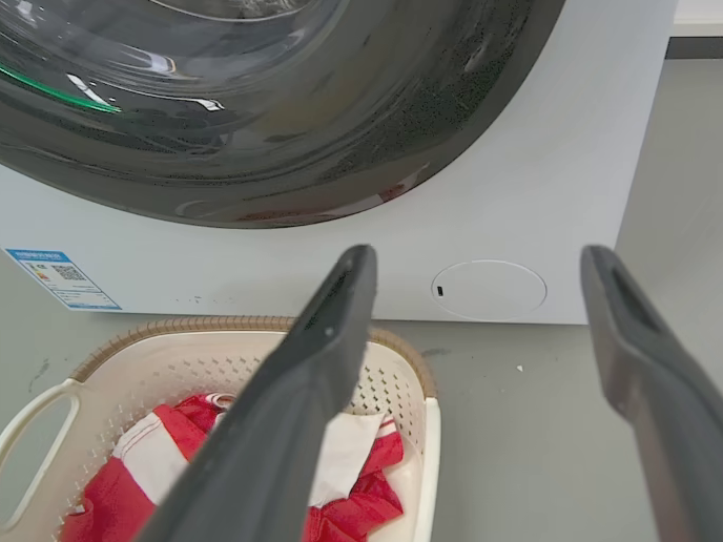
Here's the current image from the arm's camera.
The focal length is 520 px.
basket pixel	(146, 375)
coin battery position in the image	Not visible
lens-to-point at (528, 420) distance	20 inches
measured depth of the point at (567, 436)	19 inches
